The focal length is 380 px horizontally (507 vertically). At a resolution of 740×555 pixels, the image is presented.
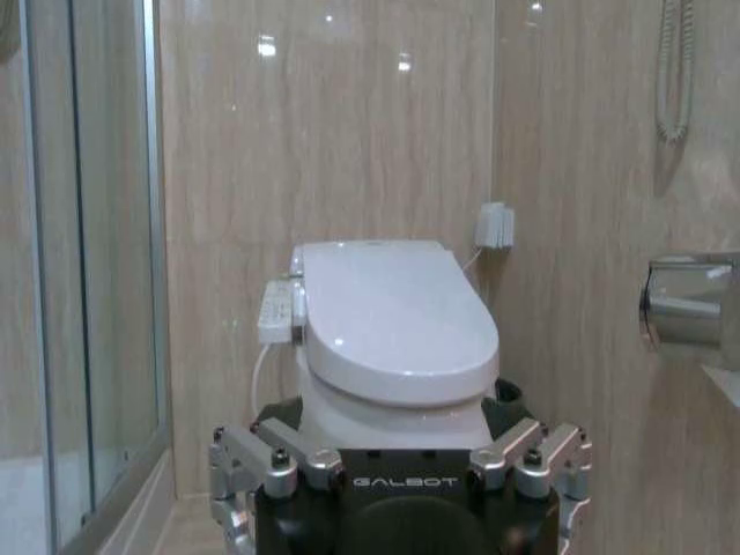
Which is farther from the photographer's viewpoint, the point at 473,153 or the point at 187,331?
the point at 473,153

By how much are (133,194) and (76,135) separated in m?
0.358

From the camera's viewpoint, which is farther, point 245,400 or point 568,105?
point 245,400

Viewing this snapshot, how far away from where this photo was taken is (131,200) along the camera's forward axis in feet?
3.321

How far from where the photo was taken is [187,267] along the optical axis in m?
1.060

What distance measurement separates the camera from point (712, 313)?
0.535 meters

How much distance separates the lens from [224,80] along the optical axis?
1.064 meters

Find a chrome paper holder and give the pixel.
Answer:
(685, 303)

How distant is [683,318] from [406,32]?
3.171 feet

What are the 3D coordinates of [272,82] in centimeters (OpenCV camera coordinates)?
(-31.0, -45.2, 109.6)

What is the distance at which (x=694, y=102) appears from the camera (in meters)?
0.646

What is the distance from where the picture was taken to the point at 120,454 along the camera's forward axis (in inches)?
36.97

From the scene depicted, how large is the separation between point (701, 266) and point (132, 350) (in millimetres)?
1242

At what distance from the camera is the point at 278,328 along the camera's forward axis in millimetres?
685

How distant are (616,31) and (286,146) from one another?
2.776 ft

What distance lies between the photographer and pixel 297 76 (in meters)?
1.113

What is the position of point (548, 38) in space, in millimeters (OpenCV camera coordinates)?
(453, -498, 996)

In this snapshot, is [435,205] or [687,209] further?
[435,205]
